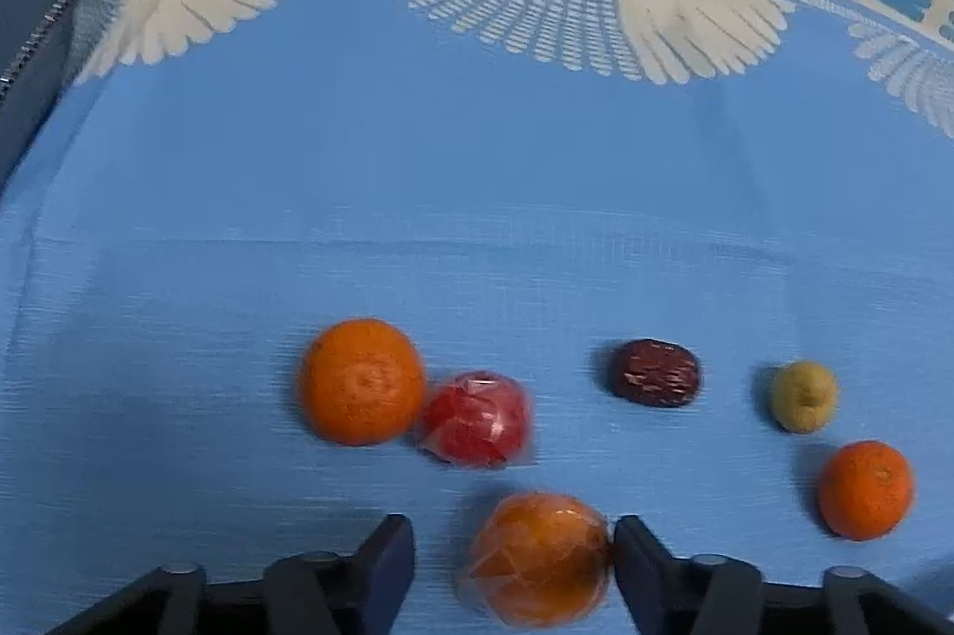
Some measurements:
- Is the bare orange at 362,394 to the right of the small yellow-green fruit at 802,396 or to the left of it, in the image?
= left
- Direction check: does moving the dark red date to the smaller orange at 866,489 mean going left or right in the image?
= right
- The smaller orange at 866,489 is the target. Which way does the red wrapped fruit at 479,417 have to move in the image to reach it, right or left?
= right
